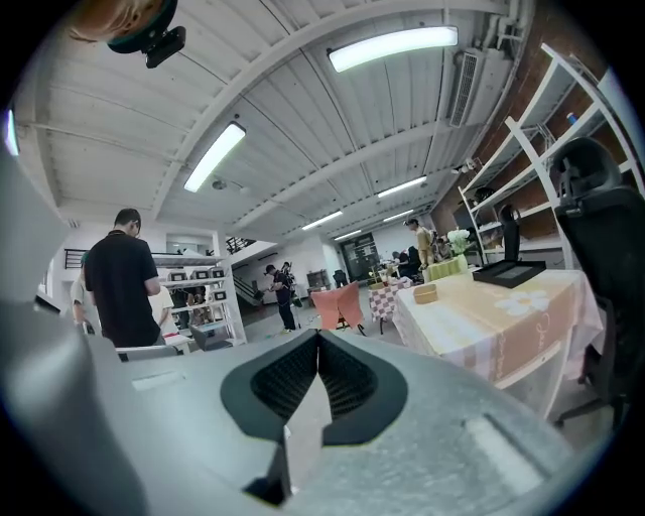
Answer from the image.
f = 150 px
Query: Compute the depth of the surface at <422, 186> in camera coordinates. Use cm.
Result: 332.3 cm
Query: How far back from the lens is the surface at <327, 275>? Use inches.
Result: 192.1 in
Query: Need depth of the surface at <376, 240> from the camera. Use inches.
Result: 198.0 in
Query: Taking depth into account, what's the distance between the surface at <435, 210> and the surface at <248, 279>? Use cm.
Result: 772.9 cm
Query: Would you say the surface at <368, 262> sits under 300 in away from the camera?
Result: yes
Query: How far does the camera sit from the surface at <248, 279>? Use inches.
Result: 214.6 in
